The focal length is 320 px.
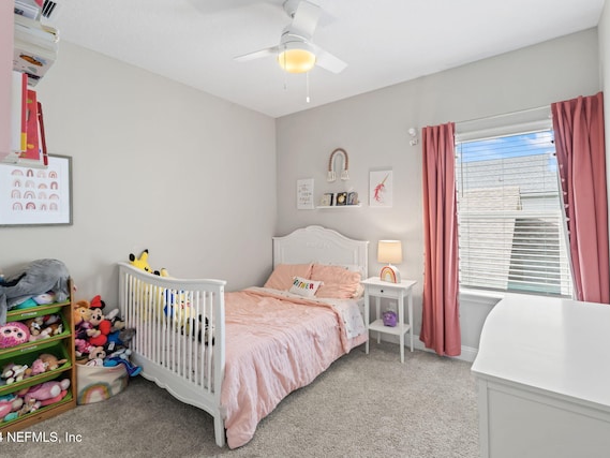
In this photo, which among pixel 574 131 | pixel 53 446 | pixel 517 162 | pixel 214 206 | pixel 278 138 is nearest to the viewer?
pixel 53 446

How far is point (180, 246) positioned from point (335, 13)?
2.34m

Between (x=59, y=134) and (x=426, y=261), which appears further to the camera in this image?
(x=426, y=261)

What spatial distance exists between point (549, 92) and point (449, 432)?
2523 mm

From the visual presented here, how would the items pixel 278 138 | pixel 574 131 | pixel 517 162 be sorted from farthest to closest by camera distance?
pixel 278 138 → pixel 517 162 → pixel 574 131

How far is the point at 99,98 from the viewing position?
2562mm

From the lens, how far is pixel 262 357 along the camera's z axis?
2031mm

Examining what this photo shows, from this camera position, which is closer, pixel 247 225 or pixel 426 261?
pixel 426 261

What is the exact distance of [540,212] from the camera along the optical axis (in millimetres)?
2562

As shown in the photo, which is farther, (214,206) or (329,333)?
(214,206)

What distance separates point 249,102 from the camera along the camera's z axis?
3.63 metres

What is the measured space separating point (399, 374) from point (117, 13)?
329 cm

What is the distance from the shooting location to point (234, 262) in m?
3.65

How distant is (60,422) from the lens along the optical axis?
2014 mm

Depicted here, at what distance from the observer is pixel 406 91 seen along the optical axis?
3.12 meters

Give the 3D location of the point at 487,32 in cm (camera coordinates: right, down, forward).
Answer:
(133, -143, 234)

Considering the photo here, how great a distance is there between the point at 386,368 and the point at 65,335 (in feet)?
7.87

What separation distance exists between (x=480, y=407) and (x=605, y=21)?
2.53 m

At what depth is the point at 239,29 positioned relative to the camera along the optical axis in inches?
88.8

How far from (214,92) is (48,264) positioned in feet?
7.19

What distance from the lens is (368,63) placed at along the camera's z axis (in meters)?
2.77

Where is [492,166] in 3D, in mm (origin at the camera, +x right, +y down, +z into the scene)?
(1624, -537, 2765)

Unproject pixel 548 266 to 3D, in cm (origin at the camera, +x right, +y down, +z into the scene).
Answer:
(194, 30, 255)
